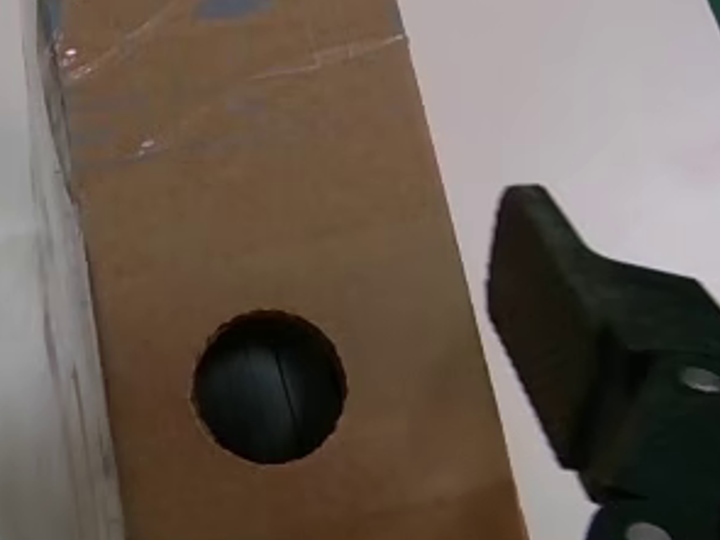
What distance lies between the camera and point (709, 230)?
401mm

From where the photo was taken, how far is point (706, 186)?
40.5cm

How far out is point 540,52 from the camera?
1.322 ft

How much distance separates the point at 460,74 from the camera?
39.5 cm
